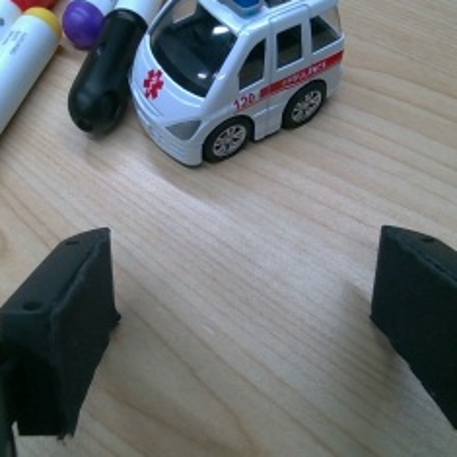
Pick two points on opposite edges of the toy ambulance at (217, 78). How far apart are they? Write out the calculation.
Physical size ≈ 6.4 cm
Edge pixels: (129, 78), (339, 78)
Apparent size = 339 - 129 = 210 px
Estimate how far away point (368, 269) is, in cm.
11.3
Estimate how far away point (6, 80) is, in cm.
13.1
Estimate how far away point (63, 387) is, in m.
0.06
